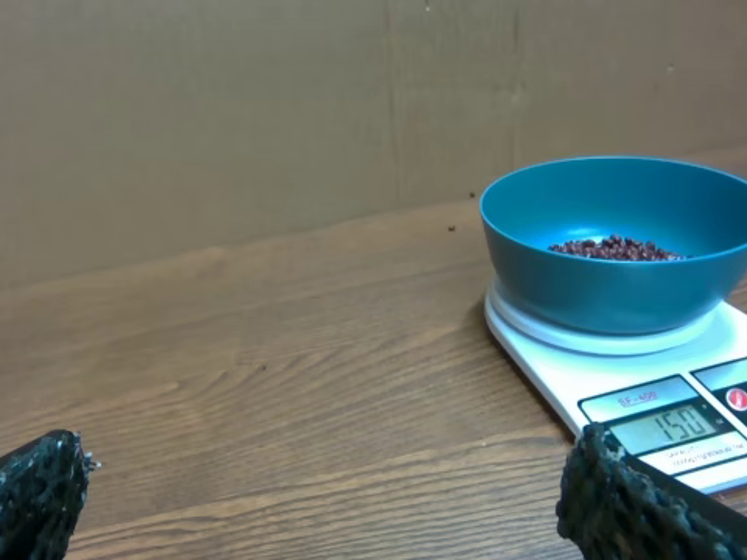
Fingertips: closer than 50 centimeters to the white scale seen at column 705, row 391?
Yes.
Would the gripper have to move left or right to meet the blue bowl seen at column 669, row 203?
With the gripper as reference, the blue bowl seen at column 669, row 203 sits to the right.
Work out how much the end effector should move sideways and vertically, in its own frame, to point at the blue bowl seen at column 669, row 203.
Aligning the claw with the blue bowl seen at column 669, row 203 in the gripper's own frame takes 24.9 centimeters right and 3.9 centimeters down.
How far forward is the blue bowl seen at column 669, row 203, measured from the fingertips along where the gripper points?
Along where the gripper points, the separation between its tips and the blue bowl seen at column 669, row 203 is 28.8 centimeters.
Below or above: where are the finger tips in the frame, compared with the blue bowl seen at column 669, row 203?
In the frame, the finger tips are below the blue bowl seen at column 669, row 203.
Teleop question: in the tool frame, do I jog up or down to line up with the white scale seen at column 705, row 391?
In the end effector's frame, pointing straight at the white scale seen at column 705, row 391 requires the gripper to move down.
